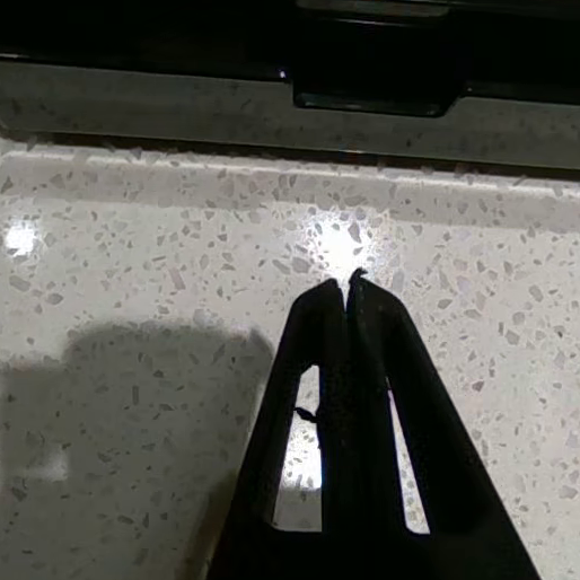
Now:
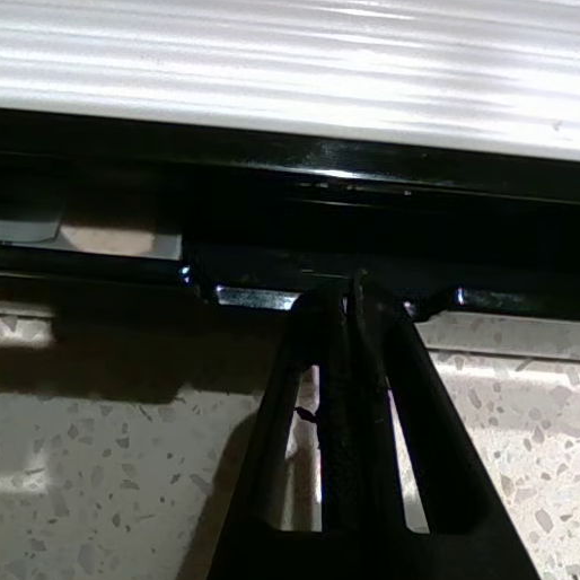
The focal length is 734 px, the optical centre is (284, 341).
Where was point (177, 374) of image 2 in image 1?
[261, 187]
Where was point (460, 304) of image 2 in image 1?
[470, 92]
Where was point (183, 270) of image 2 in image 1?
[281, 73]
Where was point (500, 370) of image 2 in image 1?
[501, 185]
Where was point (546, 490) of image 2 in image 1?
[538, 272]
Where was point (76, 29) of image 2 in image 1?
out of view
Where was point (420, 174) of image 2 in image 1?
out of view
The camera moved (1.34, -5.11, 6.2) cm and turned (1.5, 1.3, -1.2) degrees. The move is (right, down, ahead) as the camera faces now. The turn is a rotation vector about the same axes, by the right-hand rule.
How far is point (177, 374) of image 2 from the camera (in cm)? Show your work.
Match in image 1: (261, 187)
Lens distortion: small
With the camera's turn undone = (261, 187) rotated by (-1.5, -1.3, 1.2) degrees = (247, 206)
Shift in y = 206 - 374 = -168 px
Pixels from centre = 206 - 341 = -135 px
Depth = (focal length · move down - pixels from centre · move ahead) / shift = (734 · (-5.11) - (-135) · 6.2) / (-168) = (-3750.74 - (-837)) / (-168) = -2913.74 / (-168) = 17.3 cm
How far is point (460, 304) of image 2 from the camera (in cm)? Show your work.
Match in image 1: (470, 92)
Lens distortion: small
With the camera's turn undone = (470, 92) rotated by (-1.5, -1.3, 1.2) degrees = (456, 118)
Shift in y = 118 - 304 = -186 px
Pixels from centre = 118 - 341 = -223 px
Depth = (focal length · move down - pixels from centre · move ahead) / shift = (734 · (-5.11) - (-223) · 6.2) / (-186) = (-3750.74 - (-1382.6)) / (-186) = -2368.14 / (-186) = 12.7 cm
